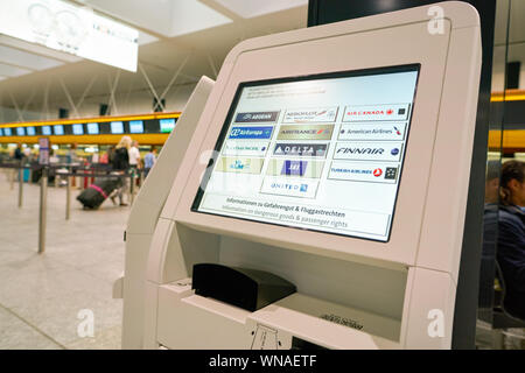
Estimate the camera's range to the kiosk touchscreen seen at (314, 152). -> about 779 millimeters
